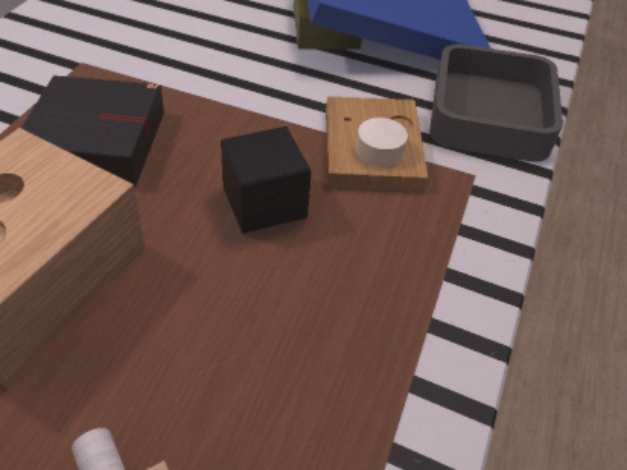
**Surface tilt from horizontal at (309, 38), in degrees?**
90 degrees

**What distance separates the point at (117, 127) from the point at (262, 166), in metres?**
0.129 metres

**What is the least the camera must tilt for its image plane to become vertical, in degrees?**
49 degrees

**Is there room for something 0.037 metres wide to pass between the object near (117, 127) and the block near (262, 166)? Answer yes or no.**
yes

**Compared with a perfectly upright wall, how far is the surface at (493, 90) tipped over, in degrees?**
90 degrees

